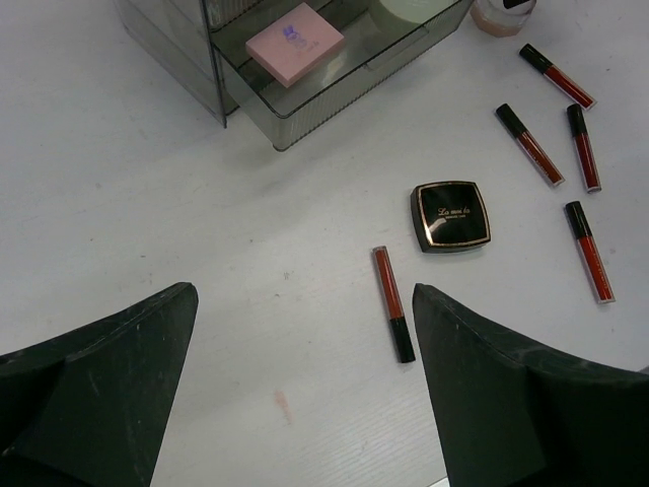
Query: Sweeping across the image from its left edge, which of the pink palette or the black compact would the gripper draw level with first?
Result: The pink palette.
Query: If I poke the black compact on its left side, will it slide toward the centre of the photo?
Result: No.
Query: Which of the pink palette or the black compact survives longer if the picture is cropped upward from its bottom?
Result: The pink palette.
Query: Which side of the photo, top or bottom, should a crop start from so that the black compact disappears before the pink palette?
Result: Bottom.
